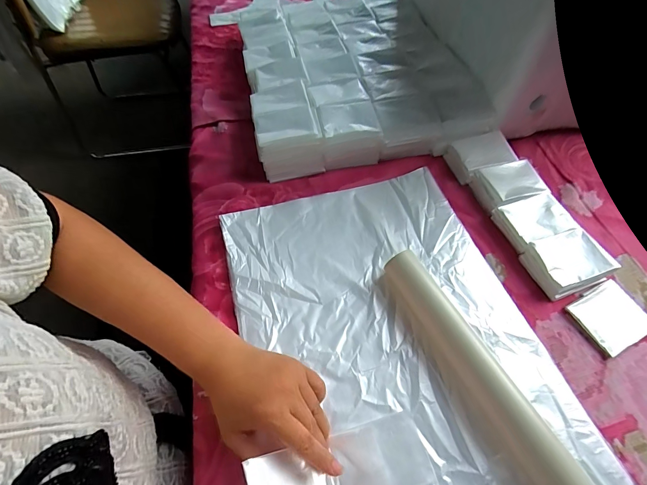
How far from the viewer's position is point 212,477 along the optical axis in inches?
11.36

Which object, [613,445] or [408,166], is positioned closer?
[613,445]

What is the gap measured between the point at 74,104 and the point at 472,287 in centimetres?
175.8

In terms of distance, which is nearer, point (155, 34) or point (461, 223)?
point (461, 223)

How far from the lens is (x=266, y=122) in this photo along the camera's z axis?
0.470 metres

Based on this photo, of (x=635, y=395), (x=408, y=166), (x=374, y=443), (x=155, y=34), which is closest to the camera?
(x=374, y=443)

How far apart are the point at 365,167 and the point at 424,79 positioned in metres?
0.176

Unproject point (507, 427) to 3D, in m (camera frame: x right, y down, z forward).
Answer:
(0.172, 0.173, 0.300)

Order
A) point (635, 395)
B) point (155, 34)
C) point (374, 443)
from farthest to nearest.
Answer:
point (155, 34)
point (635, 395)
point (374, 443)

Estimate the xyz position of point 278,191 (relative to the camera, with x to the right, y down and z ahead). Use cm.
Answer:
(-6.6, -7.4, 46.6)

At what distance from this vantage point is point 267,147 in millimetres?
450

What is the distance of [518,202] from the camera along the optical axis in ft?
1.414

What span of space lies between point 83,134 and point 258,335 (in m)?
1.578

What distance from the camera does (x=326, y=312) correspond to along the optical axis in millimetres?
370

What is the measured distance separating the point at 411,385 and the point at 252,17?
750mm

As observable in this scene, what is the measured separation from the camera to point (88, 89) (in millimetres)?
1443

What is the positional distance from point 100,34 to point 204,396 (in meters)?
1.250

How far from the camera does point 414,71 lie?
1.730 feet

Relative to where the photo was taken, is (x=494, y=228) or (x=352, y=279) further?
(x=494, y=228)

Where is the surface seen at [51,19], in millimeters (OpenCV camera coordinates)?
(-918, -753, 1085)

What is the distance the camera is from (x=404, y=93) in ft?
1.647

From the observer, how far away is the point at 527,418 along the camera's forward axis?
301mm

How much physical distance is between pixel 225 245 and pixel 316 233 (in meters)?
0.118
